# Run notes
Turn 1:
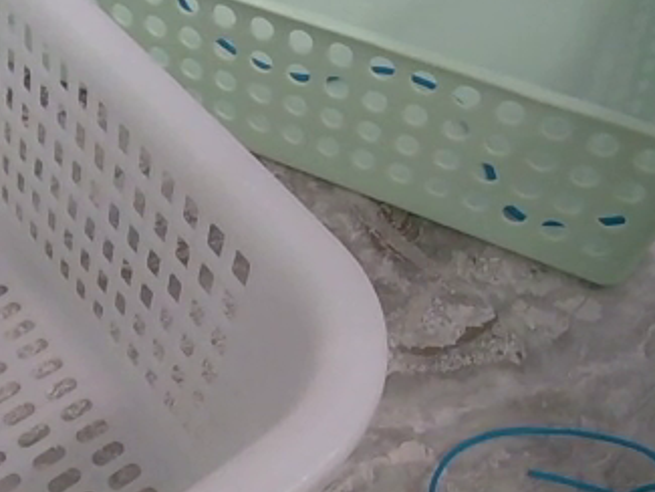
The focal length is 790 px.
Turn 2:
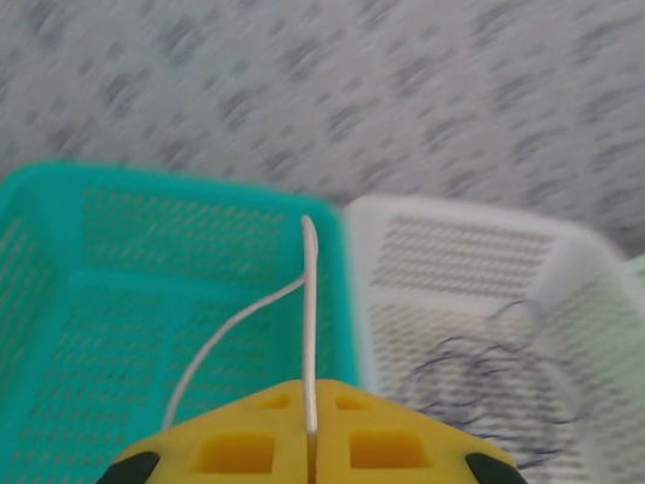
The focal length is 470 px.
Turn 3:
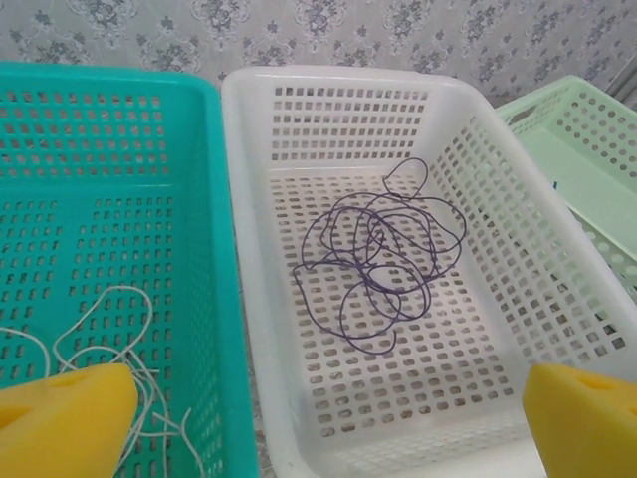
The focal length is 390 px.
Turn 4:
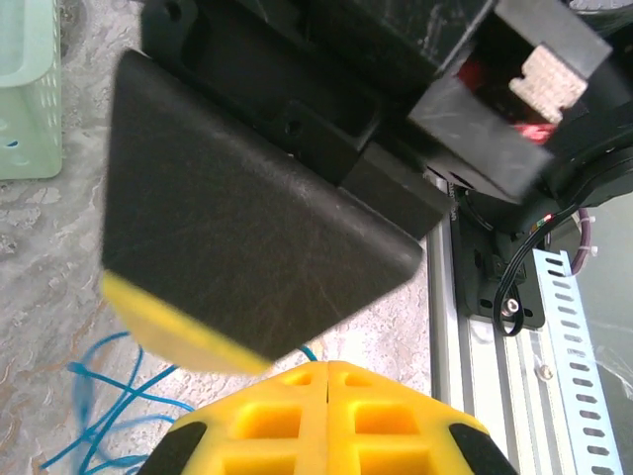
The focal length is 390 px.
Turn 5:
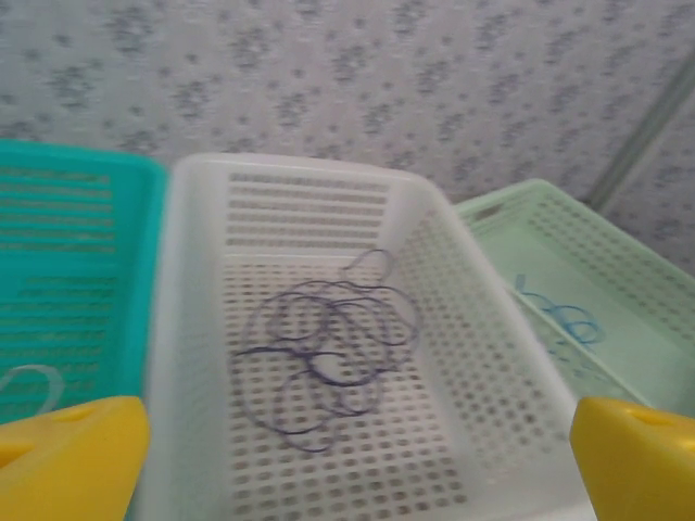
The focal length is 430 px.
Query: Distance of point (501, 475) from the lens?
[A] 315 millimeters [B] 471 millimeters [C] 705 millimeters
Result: A
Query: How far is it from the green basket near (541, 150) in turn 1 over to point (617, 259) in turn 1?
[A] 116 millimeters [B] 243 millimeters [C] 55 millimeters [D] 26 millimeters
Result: C
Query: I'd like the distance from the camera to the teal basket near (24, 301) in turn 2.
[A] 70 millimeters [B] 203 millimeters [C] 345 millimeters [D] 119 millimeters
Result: C
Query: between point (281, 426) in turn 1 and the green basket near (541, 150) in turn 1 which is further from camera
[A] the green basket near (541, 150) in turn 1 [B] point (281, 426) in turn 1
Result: A
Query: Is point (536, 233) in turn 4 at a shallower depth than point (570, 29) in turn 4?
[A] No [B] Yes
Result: A
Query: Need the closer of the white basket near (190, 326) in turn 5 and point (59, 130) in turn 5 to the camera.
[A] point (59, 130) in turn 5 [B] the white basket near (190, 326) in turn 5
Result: B
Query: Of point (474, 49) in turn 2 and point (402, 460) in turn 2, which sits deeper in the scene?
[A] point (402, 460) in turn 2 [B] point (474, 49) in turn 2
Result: B
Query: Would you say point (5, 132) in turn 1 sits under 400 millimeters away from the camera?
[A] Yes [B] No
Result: A
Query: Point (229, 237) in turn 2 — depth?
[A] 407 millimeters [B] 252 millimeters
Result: A
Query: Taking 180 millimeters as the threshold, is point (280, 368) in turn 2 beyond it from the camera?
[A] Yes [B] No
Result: A
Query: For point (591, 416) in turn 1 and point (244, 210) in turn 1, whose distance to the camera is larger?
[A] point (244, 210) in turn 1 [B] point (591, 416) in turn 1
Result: B
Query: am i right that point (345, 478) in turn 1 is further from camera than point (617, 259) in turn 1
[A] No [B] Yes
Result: A
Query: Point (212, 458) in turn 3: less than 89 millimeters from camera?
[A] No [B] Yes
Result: A
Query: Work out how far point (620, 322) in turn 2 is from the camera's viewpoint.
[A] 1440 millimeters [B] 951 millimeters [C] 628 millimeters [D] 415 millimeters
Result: D
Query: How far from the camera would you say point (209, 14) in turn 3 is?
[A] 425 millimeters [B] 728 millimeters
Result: A
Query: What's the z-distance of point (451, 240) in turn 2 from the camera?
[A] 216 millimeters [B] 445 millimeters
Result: B
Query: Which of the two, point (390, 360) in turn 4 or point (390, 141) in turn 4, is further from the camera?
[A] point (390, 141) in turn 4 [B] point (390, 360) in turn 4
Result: B
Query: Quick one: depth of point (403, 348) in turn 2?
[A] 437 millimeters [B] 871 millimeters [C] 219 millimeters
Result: A
